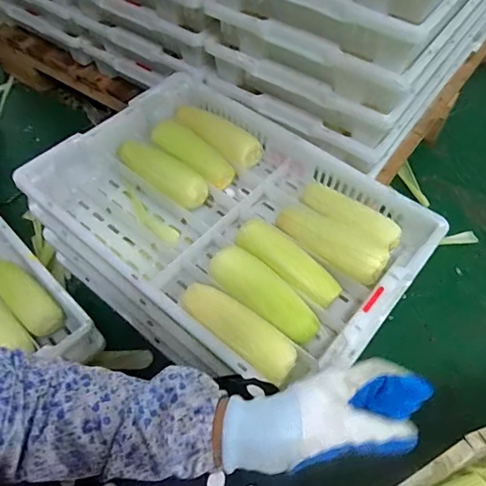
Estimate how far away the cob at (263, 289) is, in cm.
63.8
